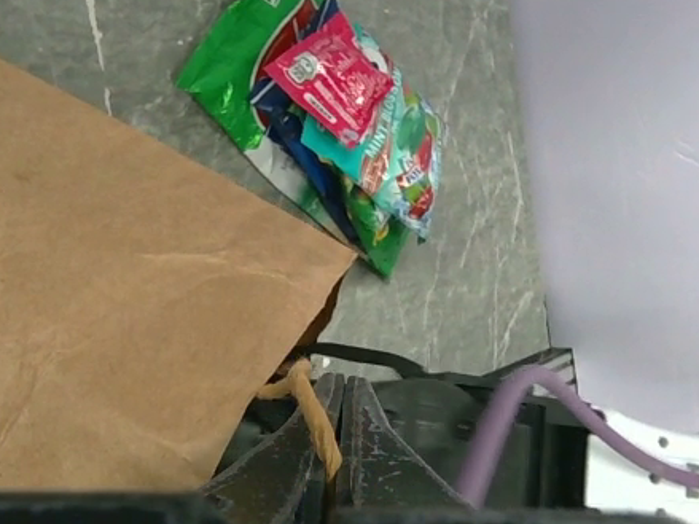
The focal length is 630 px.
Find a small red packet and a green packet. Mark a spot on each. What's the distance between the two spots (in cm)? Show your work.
Small red packet: at (322, 72), depth: about 49.1 cm
Green packet: at (258, 27), depth: about 51.7 cm
Difference in the image plane: about 7.3 cm
Depth difference = 51.7 - 49.1 = 2.6 cm
Straight-line distance = sqrt(difference in the image plane^2 + depth difference^2) = sqrt(7.3^2 + 2.6^2) = 7.7 cm
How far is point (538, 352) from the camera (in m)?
0.888
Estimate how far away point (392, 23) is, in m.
0.689
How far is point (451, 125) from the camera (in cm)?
75.9
